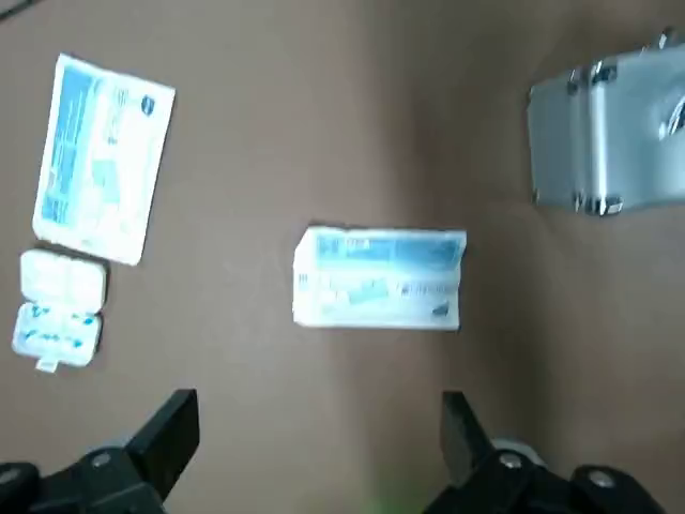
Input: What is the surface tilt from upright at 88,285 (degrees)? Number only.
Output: 87
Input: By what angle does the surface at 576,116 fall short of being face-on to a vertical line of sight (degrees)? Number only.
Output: 88
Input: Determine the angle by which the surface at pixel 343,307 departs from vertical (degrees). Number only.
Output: 85
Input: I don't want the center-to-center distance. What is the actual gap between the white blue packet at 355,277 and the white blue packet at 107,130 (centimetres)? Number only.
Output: 20.7
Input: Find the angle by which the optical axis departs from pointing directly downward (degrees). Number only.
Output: 12
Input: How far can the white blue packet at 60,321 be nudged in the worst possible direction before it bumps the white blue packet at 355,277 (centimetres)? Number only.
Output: 26.3
